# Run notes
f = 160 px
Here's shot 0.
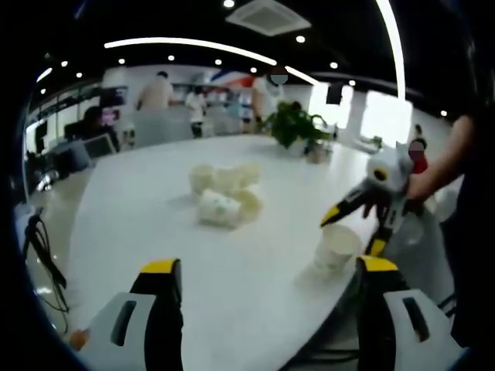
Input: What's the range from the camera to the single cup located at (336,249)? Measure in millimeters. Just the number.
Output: 216
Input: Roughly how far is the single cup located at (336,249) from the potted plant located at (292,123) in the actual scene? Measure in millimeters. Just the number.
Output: 719
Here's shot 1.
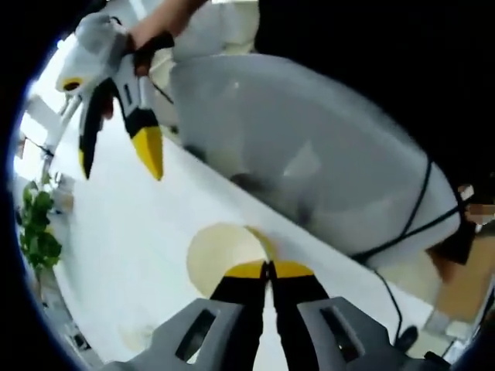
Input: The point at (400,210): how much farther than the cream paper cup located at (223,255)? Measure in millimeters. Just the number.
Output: 26
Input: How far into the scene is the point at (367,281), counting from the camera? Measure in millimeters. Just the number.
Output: 204
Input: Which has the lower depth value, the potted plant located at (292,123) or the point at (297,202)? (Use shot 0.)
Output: point at (297,202)
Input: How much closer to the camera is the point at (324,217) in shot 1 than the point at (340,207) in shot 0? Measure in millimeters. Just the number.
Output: 58
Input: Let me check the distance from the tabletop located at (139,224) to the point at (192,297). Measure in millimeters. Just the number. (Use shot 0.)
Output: 228
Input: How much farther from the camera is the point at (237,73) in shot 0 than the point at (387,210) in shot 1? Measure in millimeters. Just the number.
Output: 4412
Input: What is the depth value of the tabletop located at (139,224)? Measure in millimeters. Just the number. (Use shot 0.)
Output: 300
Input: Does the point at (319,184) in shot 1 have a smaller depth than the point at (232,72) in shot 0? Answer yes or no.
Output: yes
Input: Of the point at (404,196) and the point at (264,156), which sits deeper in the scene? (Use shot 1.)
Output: point at (264,156)
